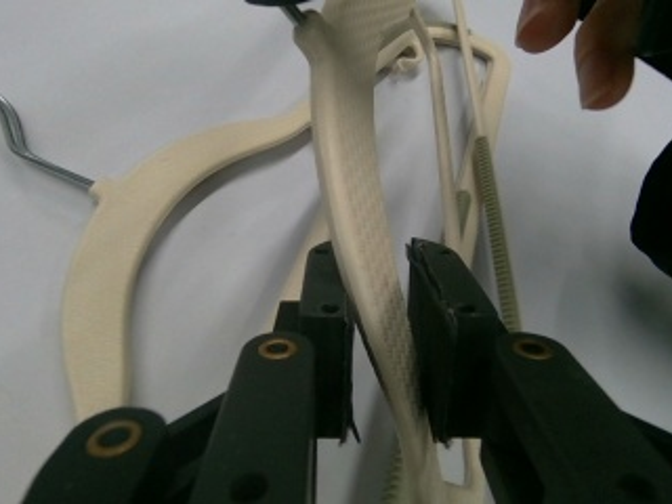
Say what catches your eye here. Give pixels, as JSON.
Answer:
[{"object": "top hanger", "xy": [360, 198]}]

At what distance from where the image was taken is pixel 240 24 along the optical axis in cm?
22.1

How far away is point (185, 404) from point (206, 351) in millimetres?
16

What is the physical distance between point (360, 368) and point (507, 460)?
80 mm

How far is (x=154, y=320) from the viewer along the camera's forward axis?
0.452 feet

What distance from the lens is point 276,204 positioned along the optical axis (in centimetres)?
17.3

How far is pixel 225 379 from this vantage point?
136 mm

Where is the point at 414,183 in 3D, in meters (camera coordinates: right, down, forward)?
(0.035, -0.030, 0.202)

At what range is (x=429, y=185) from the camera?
0.672ft

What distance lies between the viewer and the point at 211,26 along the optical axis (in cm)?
21.3

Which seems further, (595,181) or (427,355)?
(595,181)

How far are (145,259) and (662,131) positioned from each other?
0.33 meters

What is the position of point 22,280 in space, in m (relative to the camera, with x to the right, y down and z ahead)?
(-0.092, 0.008, 0.132)

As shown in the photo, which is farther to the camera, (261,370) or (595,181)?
(595,181)

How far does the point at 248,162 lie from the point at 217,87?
0.139 feet

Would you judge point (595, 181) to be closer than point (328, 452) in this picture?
No

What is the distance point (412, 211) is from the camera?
0.19 metres

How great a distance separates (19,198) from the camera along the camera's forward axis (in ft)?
0.47
